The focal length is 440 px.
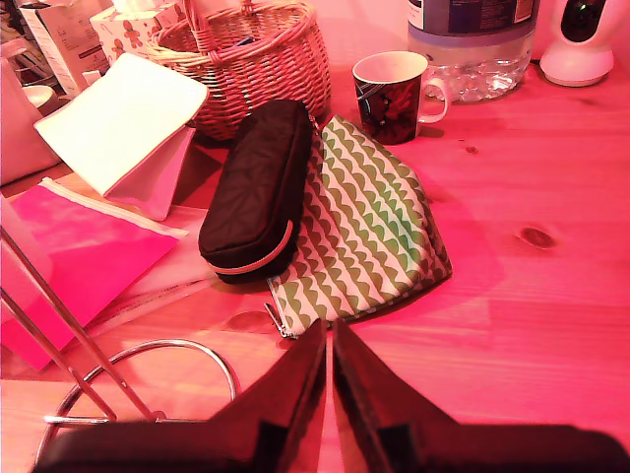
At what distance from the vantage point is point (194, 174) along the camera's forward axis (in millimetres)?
526

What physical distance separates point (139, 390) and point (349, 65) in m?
0.567

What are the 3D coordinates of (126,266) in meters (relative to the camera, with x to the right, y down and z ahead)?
(-0.183, 0.026, 0.419)

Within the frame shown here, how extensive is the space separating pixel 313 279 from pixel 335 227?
0.206 feet

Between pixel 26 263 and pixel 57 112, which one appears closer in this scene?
pixel 26 263

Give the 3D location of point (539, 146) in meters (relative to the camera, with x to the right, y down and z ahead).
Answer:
(0.233, -0.099, 0.480)

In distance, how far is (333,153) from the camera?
0.441 m

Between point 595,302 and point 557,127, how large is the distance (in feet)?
0.810

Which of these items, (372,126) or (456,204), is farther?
(372,126)

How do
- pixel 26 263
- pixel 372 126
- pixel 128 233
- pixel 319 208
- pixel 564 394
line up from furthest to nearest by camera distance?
pixel 372 126 → pixel 128 233 → pixel 319 208 → pixel 564 394 → pixel 26 263

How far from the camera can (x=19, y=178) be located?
57.7 centimetres

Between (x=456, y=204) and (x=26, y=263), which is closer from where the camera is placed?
(x=26, y=263)

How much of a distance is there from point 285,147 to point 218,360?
20.8 cm

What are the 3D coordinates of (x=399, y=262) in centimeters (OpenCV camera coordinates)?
(5.9, 1.8, 34.2)

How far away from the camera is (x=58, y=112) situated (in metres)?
0.547

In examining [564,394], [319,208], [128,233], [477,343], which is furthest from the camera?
[128,233]

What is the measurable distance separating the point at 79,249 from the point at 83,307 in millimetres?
84

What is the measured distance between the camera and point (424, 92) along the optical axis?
49.1cm

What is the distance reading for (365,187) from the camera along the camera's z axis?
40.8 centimetres

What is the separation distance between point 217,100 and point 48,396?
339 mm

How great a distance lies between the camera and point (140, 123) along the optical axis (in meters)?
0.465

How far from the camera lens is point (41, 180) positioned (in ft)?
1.847

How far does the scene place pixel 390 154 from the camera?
1.380 ft
